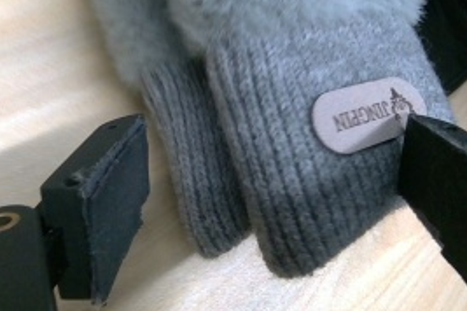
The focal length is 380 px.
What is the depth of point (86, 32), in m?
0.140
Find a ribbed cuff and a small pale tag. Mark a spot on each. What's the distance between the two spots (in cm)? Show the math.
Ribbed cuff: pixel (177, 98), depth: about 12.8 cm
Small pale tag: pixel (361, 110), depth: about 11.3 cm
Gap across the image: about 5.7 cm
Depth gap = 12.8 - 11.3 = 1.5 cm
Total distance = sqrt(gap across the image^2 + depth gap^2) = sqrt(5.7^2 + 1.5^2) = 5.9 cm
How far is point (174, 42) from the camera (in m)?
0.133
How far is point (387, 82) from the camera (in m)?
0.118
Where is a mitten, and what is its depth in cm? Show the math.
Pixel: (158, 67)
Edge pixels: (127, 84), (189, 57)
Size in pixels = sqrt((189 - 127)^2 + (84 - 57)^2) = 68 px
Physical size: about 2.5 cm
Depth = focal length * physical size / size in pixels = 380 * 2.5 / 68 = 14.0 cm
